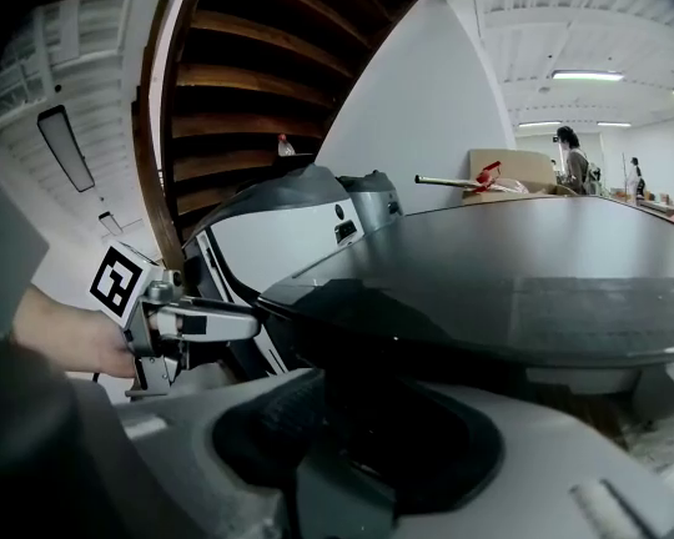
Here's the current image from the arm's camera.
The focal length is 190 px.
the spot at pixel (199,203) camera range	1.23 m
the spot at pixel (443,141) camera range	1.09 m
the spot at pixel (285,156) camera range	0.53 m
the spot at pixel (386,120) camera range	1.22 m
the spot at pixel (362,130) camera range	1.35 m
